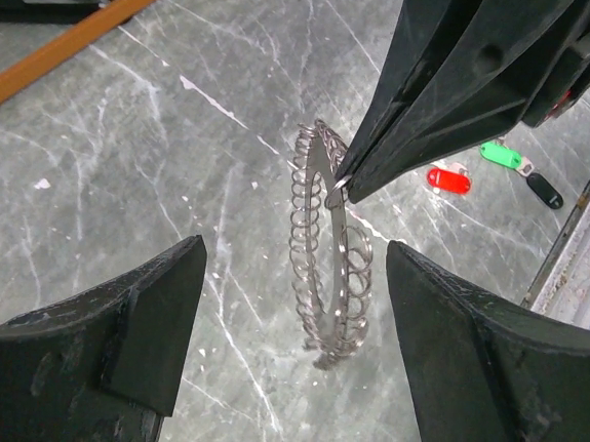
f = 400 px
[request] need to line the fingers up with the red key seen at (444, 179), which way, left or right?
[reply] Hmm, right.
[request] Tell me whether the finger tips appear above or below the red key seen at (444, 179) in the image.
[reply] In the image, the finger tips are below the red key seen at (444, 179).
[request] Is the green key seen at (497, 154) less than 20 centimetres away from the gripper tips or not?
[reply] No.
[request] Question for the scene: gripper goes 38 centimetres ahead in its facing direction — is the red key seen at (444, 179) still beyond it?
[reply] No.
